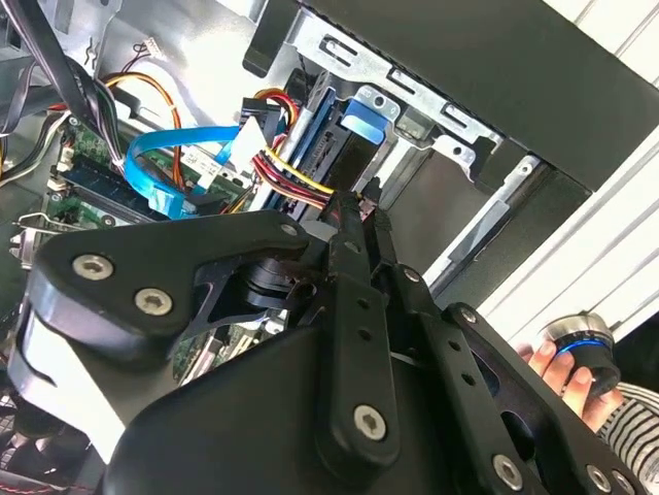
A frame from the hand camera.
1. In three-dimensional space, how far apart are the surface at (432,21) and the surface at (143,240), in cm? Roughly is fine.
My estimate is 10 cm.
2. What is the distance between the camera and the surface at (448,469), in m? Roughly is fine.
0.07 m.
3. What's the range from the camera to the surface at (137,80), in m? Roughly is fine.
I'd estimate 0.30 m.
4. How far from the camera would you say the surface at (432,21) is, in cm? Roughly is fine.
Its depth is about 12 cm.
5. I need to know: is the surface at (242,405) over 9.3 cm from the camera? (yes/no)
no
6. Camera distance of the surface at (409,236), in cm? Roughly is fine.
It's 27 cm away.
